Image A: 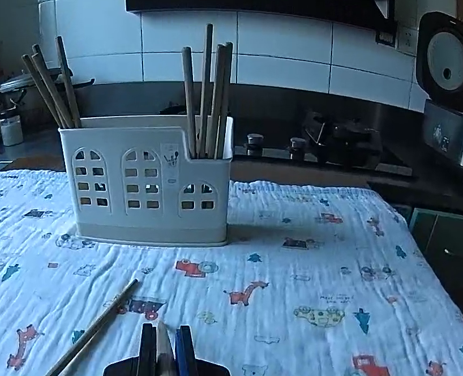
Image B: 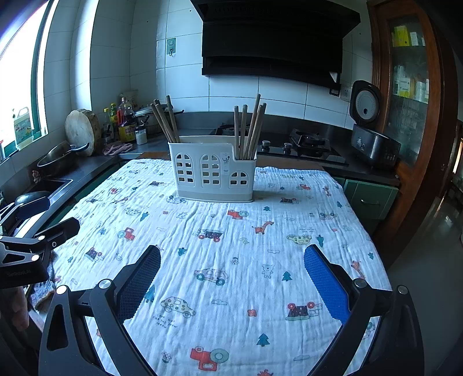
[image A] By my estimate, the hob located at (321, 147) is ninety-four centimetres from the camera.
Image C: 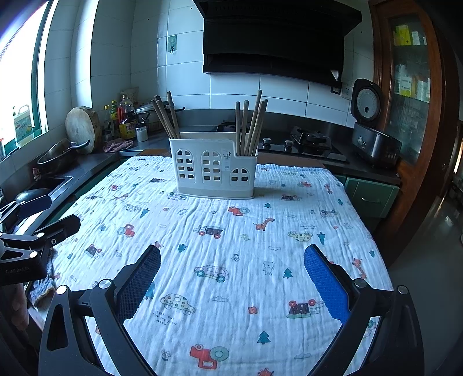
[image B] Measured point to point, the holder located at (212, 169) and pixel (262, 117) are fifteen centimetres apart.
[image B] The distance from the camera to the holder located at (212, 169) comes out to thirty-eight centimetres.
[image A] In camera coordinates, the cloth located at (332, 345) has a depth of twenty-seven centimetres.
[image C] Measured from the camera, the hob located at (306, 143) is eighty-six centimetres away.
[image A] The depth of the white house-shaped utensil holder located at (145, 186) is thirty-eight centimetres.
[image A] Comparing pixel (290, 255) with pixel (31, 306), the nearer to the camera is pixel (31, 306).
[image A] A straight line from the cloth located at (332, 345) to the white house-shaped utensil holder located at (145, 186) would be twenty-five centimetres long.
